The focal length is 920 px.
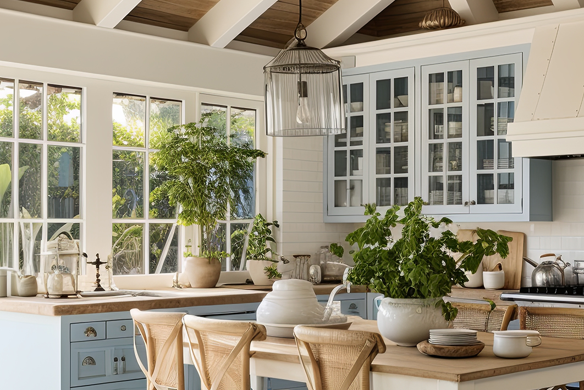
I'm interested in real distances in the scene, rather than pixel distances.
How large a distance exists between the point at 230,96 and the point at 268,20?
68 centimetres

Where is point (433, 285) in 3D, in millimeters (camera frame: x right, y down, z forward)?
(568, 360, 3662)

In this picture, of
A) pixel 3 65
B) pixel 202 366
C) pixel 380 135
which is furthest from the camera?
pixel 380 135

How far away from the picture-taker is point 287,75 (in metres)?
4.52

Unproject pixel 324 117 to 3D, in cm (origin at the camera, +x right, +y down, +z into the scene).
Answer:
(16, -37, 451)

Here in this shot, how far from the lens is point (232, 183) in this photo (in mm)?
6639

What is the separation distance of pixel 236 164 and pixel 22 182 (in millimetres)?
1450

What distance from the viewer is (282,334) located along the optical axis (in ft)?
13.3

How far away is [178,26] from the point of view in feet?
23.0

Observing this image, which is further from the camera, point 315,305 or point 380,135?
point 380,135

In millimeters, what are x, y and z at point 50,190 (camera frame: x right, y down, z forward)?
(-1584, -23, 6167)

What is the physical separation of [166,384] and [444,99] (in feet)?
11.5

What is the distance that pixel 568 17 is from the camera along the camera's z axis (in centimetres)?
619

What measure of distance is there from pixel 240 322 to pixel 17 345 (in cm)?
252

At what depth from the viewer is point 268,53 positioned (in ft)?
24.7

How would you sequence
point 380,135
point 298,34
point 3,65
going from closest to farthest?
point 298,34, point 3,65, point 380,135

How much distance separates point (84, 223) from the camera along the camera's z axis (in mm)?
6319

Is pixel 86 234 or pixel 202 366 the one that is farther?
pixel 86 234

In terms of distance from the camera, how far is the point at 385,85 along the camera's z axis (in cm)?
714

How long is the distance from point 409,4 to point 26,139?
3.23m

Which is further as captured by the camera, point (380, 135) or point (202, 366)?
point (380, 135)

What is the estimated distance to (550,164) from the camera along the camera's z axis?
658 cm

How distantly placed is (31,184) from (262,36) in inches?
93.4
